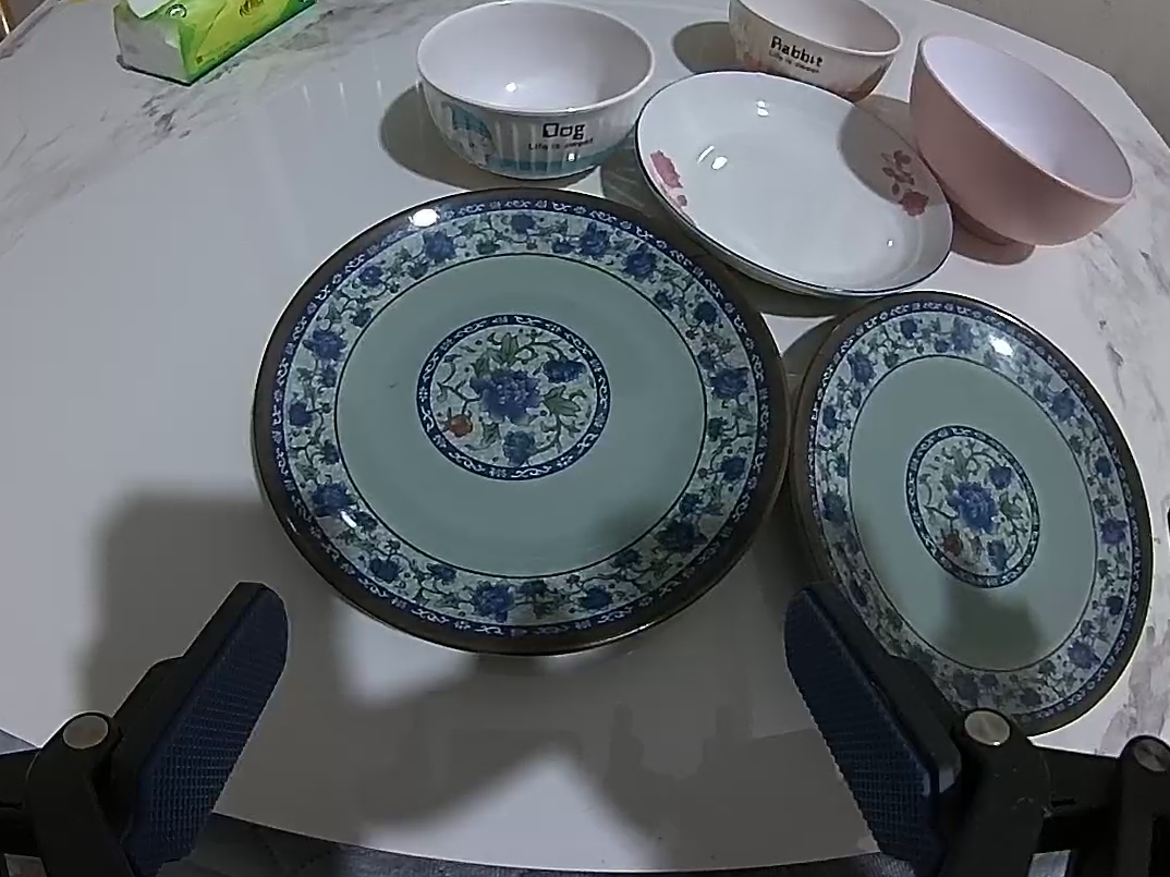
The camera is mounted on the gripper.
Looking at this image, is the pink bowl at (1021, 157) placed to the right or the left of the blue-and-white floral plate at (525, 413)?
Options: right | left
right
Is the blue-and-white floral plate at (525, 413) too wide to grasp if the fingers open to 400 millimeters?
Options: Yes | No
No
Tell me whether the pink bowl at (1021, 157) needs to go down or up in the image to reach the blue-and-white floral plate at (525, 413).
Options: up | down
down
